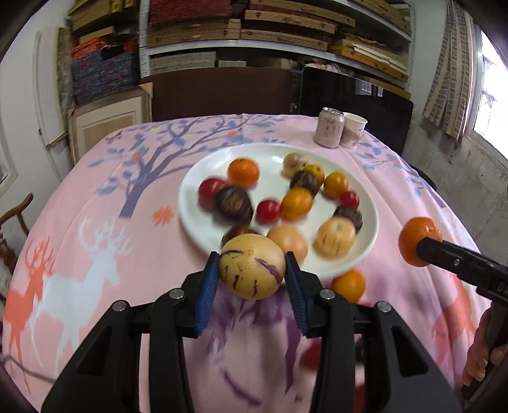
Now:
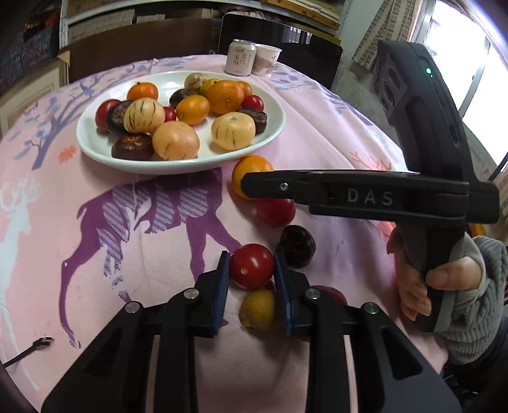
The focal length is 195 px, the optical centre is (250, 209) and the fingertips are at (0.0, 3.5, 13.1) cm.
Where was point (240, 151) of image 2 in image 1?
[342, 261]
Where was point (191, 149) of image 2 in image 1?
[301, 257]
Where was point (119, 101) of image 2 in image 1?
[225, 182]
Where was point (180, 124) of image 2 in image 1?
[289, 228]
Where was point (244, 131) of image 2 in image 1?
[347, 241]
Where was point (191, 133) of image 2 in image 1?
[300, 240]
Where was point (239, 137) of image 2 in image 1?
[342, 246]
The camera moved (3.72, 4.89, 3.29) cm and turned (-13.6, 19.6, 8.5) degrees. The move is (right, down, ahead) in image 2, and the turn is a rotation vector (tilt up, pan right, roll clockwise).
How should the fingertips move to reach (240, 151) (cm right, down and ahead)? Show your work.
Match in image 1: (342, 261)
Lens distortion: too large to triangulate
Estimated depth ≈ 14.9 cm
Right of the camera = (x − centre x) × depth ÷ focal length = (240 − 250) × 14.9 ÷ 195 = -0.8 cm
Down from the camera = (y − centre y) × depth ÷ focal length = (151 − 209) × 14.9 ÷ 195 = -4.4 cm
Offset = (right, down, depth) − fingertips = (-0.8, -4.4, 14.9) − (0.0, 3.5, 13.1) = (-0.8, -7.9, 1.8) cm
Between the fingers? no
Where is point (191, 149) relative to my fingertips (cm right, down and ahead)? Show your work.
Match in image 1: (301, 257)
Lens distortion: too large to triangulate
Estimated depth ≈ 15.2 cm
Right of the camera ≈ -4.9 cm
Down from the camera ≈ -5.0 cm
Offset = (right, down, depth) − fingertips = (-4.9, -5.0, 15.2) − (0.0, 3.5, 13.1) = (-4.9, -8.5, 2.1) cm
Between the fingers? no
